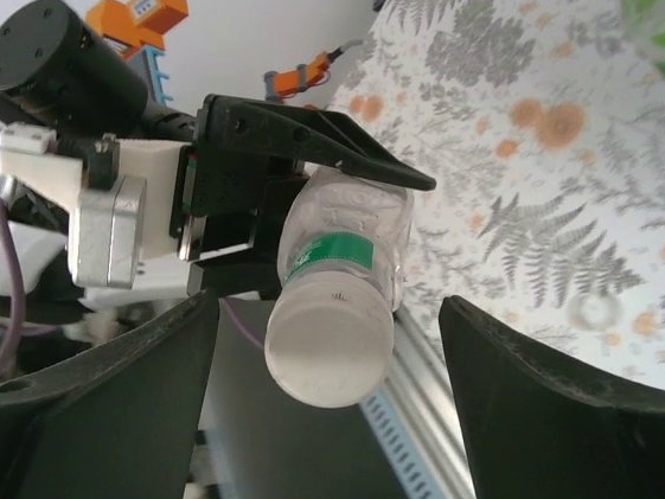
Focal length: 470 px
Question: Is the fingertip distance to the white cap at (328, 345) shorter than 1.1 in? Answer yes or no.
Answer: Yes

